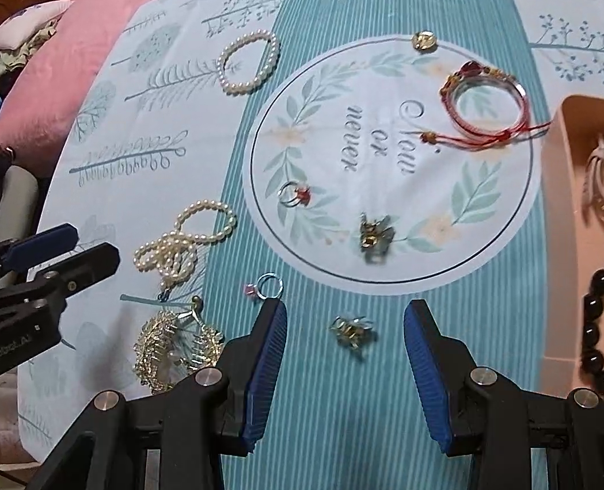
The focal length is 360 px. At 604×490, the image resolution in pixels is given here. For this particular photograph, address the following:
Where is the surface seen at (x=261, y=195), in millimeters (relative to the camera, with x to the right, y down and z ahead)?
(-28, -34, 239)

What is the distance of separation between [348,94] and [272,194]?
0.305ft

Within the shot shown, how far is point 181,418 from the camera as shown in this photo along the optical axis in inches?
2.66

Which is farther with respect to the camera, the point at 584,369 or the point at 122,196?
the point at 122,196

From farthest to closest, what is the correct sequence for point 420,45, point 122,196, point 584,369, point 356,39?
point 122,196
point 356,39
point 420,45
point 584,369

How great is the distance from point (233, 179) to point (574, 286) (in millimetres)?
224

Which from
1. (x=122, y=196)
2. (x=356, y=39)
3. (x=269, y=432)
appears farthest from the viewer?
(x=122, y=196)

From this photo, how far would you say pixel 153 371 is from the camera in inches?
8.51

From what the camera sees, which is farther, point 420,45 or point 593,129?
point 420,45

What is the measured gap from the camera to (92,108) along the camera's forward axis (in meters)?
0.375

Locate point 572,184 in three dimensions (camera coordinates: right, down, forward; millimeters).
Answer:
(125, -27, 127)

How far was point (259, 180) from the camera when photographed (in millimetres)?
242

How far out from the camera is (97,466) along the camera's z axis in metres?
0.052

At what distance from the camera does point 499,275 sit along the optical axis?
172mm

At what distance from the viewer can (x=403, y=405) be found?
17.1cm

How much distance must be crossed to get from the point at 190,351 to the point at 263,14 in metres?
0.321

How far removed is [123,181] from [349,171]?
21.5 cm

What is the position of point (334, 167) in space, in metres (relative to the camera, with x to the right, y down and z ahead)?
(0.021, -0.051, 0.226)

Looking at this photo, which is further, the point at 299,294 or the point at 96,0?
the point at 96,0

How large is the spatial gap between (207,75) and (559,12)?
33.6 centimetres

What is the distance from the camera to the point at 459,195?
0.629 feet

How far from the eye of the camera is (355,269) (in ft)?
0.662

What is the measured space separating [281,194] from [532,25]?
0.252m
